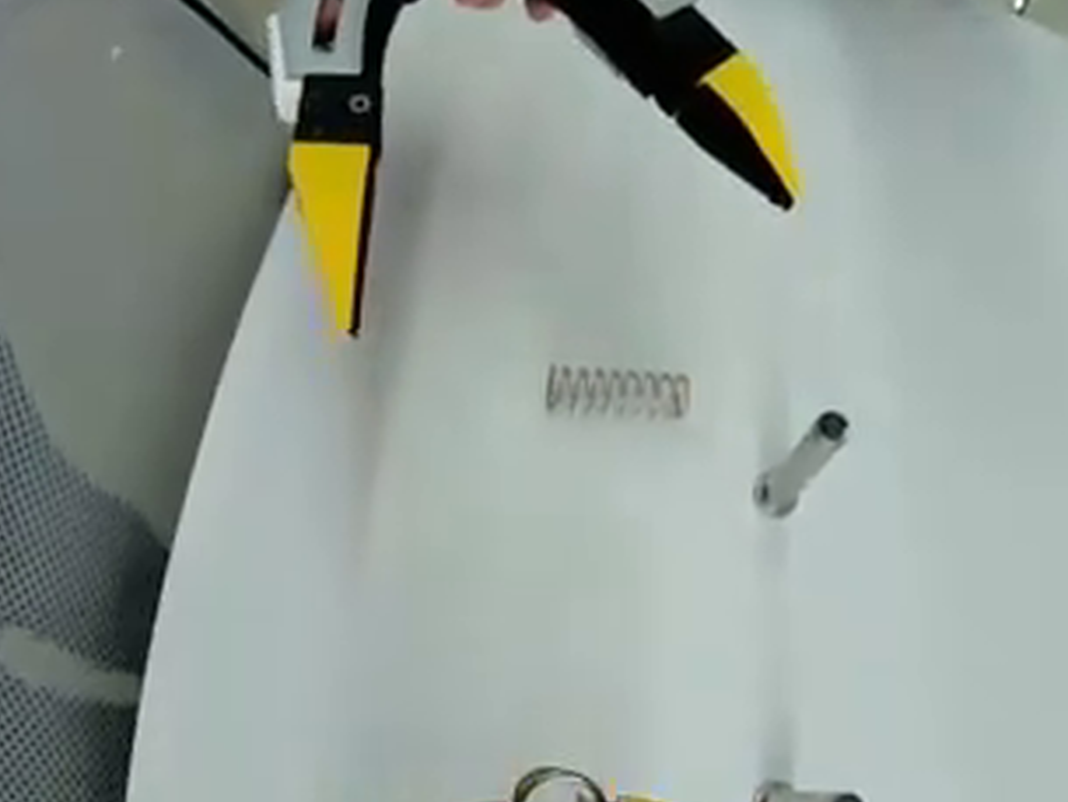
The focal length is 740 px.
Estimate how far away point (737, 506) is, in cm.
26.1
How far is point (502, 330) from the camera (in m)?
0.285
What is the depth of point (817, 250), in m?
0.309
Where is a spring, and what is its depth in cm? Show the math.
Position in the image: (579, 390)
Endpoints: (547, 388), (687, 398)
Apparent size = √((687 - 547)² + (398 - 388)²) = 140 px
Real size ≈ 5.3 cm
Depth = focal length · real size / apparent size = 740 · 5.3 / 140 = 28.0 cm
